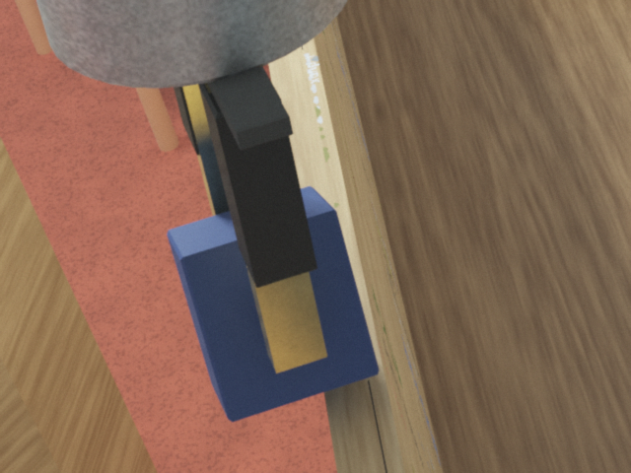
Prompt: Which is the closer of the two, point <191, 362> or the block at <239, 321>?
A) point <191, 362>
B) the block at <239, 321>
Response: B

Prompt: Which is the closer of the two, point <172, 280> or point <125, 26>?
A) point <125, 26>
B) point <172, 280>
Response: A

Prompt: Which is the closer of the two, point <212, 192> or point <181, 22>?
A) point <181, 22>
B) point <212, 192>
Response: A

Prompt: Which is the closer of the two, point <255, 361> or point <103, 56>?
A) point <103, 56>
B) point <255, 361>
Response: A

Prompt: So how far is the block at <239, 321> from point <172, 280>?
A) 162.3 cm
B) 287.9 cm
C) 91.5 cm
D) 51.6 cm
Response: A

